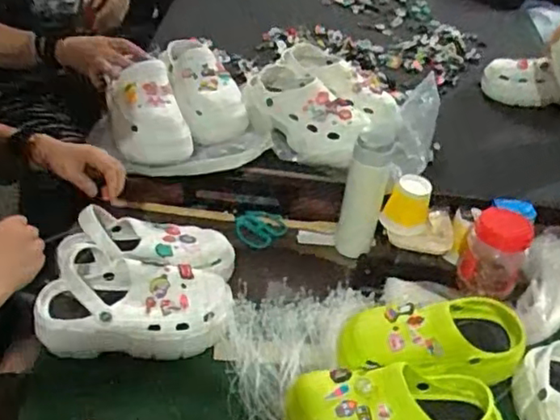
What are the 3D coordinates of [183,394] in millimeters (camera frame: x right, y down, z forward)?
(-122, 234, 798)

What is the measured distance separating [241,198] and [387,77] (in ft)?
1.512

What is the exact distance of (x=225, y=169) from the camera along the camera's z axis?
1.024m

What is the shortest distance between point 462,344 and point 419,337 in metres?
0.056

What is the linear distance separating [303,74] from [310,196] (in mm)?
218

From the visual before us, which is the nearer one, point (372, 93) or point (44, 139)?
point (44, 139)

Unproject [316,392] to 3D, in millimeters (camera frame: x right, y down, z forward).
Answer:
(42, 211, 729)

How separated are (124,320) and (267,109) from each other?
1.488 ft

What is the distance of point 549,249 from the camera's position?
3.394 feet

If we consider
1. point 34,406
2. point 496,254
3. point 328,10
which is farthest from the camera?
point 328,10

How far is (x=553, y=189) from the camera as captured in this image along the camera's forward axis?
3.716 feet

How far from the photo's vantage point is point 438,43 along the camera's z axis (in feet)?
4.772

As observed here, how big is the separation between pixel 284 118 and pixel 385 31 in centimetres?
58.4

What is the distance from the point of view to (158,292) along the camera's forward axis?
2.765 feet

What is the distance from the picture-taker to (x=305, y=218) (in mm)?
1102

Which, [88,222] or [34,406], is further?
[88,222]

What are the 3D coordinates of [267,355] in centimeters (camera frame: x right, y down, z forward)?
(-1.8, 19.9, 86.0)

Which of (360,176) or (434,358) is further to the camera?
(360,176)

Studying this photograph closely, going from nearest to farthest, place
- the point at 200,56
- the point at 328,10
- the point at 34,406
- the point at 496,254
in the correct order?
the point at 34,406, the point at 496,254, the point at 200,56, the point at 328,10

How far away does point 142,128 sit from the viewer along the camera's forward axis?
37.96 inches

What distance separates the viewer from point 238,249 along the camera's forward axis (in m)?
1.049

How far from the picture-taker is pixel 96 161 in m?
0.890

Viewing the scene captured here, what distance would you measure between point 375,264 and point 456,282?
0.134 metres
